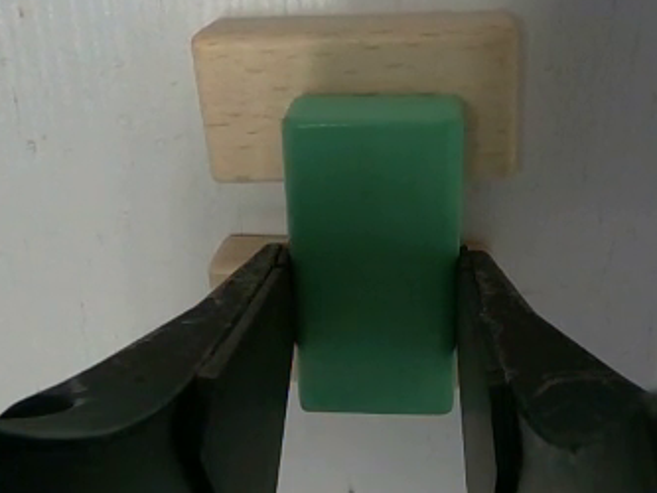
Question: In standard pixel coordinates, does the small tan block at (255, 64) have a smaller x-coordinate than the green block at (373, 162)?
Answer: Yes

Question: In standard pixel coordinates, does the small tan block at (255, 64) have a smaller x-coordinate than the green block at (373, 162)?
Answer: Yes

